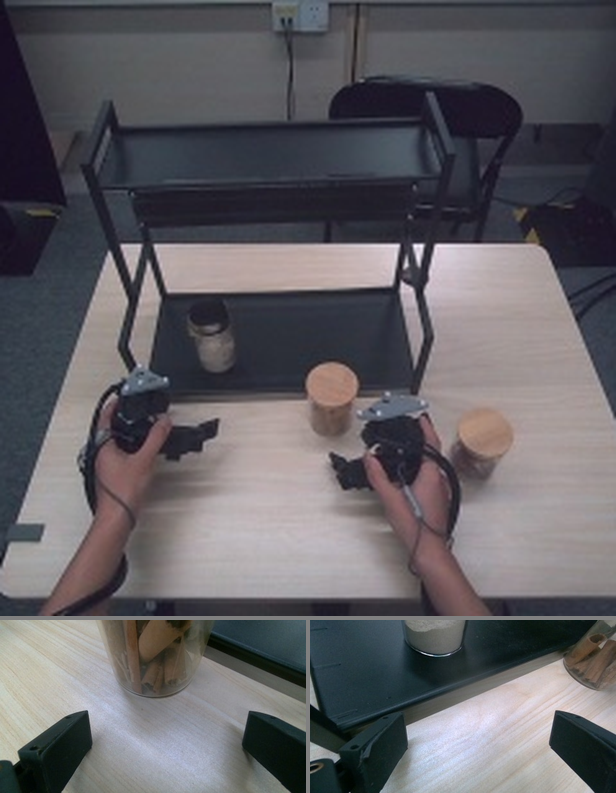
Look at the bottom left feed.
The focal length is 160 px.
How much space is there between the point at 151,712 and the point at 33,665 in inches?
4.06

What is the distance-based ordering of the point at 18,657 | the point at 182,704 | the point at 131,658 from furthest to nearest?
the point at 18,657, the point at 182,704, the point at 131,658

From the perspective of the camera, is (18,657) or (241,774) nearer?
(241,774)

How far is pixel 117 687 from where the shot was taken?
0.115 metres

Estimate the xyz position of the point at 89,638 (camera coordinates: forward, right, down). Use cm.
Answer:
(13.9, -5.7, -6.1)

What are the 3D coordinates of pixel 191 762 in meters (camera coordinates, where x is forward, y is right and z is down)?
(0.091, 0.023, 0.033)

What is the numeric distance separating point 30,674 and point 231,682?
0.154 meters

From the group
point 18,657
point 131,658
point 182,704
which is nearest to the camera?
point 131,658

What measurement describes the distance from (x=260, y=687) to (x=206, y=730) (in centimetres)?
5.6

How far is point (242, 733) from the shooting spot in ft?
0.326

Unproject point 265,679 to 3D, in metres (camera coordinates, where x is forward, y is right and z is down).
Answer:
(0.119, 0.086, -0.020)

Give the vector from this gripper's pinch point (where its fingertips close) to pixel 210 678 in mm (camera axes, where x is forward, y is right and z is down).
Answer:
(7, 35, -27)

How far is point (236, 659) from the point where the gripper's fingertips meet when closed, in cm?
7.6

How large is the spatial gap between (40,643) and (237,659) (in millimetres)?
169

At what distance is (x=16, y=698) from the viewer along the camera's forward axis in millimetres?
111

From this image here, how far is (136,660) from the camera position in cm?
8.4

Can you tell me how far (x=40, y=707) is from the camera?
0.353 ft

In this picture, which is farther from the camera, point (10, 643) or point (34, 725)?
point (10, 643)

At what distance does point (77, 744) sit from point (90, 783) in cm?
2.9

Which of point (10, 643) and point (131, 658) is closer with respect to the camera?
point (131, 658)

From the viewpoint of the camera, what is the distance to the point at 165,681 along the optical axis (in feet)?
0.320

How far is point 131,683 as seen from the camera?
10.2cm

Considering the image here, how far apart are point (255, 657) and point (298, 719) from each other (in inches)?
1.97

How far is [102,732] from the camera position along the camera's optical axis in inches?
3.92

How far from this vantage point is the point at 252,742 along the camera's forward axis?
78mm

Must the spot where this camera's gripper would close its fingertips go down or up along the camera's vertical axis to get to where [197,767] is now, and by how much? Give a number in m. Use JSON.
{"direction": "down", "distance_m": 0.029}

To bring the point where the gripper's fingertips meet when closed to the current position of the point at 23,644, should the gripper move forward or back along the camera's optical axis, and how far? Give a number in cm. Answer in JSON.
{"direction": "forward", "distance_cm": 2.4}
